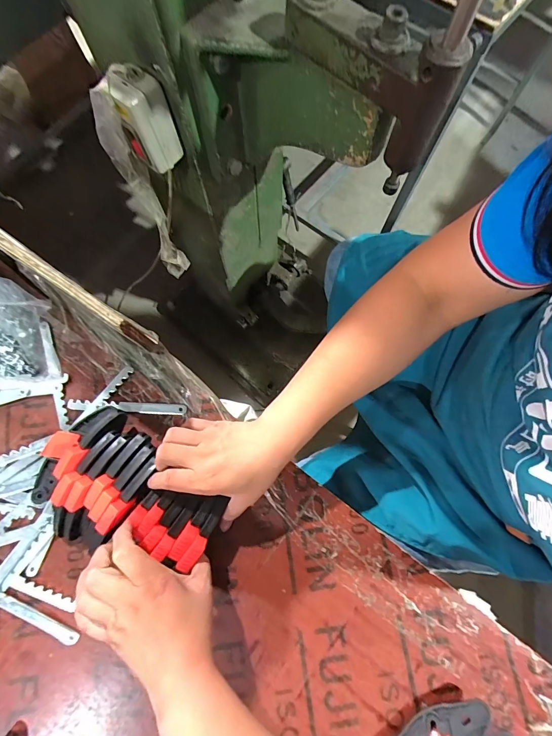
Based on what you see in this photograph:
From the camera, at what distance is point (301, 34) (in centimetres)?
32.8

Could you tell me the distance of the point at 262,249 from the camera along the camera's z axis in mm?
893

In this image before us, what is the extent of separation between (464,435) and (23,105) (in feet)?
6.55

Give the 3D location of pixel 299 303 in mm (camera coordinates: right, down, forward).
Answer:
(82, -228, 1201)

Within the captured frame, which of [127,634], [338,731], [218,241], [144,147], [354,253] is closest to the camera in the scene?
[127,634]

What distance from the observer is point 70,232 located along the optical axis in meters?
1.37

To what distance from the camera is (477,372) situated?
37.5 cm

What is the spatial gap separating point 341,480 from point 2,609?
0.42 metres

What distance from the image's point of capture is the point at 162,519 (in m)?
0.36

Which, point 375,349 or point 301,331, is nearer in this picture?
point 375,349

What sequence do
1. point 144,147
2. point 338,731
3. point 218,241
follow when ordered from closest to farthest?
point 338,731 → point 144,147 → point 218,241

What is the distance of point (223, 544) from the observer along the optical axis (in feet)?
1.29

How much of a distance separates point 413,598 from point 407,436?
0.18m

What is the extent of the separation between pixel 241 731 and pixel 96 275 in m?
1.49

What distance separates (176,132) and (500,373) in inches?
19.62

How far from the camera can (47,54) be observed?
135.6cm

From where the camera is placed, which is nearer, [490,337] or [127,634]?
[127,634]

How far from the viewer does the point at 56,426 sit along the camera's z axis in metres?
0.42

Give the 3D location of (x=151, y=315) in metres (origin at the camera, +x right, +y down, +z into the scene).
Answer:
(-0.470, -0.199, 1.271)

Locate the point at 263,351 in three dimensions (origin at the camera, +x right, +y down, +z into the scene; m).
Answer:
(-0.044, -0.057, 1.141)

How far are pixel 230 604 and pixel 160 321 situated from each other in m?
1.02

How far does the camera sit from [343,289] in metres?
0.63

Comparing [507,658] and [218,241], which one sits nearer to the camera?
[507,658]
